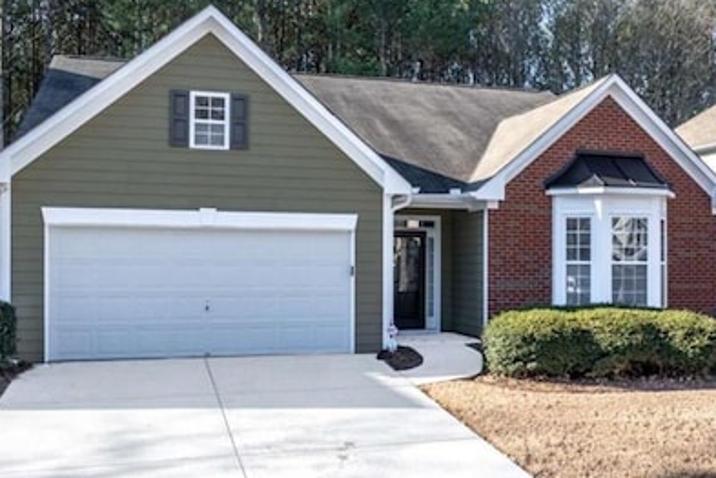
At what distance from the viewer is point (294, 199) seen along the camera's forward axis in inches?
524

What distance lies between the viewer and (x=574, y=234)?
14.7 m

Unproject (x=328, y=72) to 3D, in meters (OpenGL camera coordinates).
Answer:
(-1.04, 6.09, -29.68)

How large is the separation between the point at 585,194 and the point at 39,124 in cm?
906

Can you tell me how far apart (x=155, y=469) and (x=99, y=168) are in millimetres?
6681

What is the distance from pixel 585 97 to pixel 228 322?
299 inches

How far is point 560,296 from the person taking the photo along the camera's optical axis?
14.6 metres

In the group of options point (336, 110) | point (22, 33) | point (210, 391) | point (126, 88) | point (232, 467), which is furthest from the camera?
point (22, 33)

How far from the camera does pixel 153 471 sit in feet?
23.0

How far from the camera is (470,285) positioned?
49.4ft

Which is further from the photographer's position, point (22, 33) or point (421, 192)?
point (22, 33)

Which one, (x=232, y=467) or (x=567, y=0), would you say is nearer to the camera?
(x=232, y=467)

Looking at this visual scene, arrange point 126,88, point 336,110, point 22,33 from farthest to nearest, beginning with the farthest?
1. point 22,33
2. point 336,110
3. point 126,88

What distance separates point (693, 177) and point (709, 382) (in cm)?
527

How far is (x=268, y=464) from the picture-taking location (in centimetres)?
720

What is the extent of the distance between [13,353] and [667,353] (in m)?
9.11

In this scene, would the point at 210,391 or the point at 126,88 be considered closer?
the point at 210,391

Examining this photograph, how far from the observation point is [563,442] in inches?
308

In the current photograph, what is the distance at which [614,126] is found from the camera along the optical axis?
15.1 metres

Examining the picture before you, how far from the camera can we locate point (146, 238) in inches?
505

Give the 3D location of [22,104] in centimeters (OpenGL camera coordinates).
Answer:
(-1199, 483, -3008)

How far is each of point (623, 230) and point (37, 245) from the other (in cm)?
980

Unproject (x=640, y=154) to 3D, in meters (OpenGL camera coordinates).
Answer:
(5.42, 1.63, -15.20)
